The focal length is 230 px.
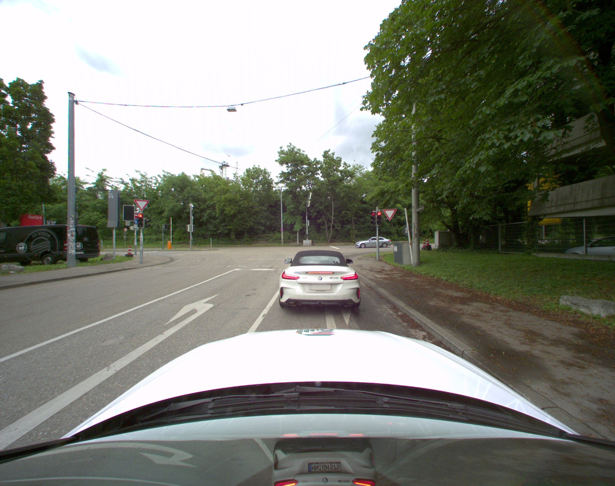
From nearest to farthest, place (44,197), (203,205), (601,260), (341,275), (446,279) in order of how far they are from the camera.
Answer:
(341,275) < (446,279) < (601,260) < (44,197) < (203,205)

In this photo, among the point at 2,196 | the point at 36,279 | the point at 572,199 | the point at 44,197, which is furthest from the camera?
the point at 44,197

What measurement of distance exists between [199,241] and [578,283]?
4409cm

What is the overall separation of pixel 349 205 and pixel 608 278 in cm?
3431

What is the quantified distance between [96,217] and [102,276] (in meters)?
41.9

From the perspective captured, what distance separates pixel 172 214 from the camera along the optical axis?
126 feet

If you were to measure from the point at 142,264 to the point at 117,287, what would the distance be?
828 cm

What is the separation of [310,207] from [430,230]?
2183 cm

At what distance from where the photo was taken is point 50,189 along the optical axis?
61.9 ft

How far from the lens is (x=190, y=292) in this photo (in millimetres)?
6856

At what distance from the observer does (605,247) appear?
32.8ft

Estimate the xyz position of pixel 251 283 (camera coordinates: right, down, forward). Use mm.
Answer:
(-2153, 1478, 8224)

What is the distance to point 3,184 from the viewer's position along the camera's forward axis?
16.4 m

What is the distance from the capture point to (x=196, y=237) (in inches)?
1638

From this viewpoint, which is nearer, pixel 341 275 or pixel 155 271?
pixel 341 275

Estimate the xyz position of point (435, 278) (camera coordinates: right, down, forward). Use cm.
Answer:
(434, 128, 807)

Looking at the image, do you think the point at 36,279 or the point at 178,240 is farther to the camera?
the point at 178,240

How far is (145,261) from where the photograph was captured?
53.2 ft

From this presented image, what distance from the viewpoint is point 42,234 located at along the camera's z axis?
13.0 metres

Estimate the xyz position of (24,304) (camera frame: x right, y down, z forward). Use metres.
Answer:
(-7.12, 1.53, 5.70)

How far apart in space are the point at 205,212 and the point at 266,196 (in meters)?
11.0

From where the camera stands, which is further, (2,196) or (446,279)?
(2,196)

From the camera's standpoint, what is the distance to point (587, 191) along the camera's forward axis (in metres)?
9.88
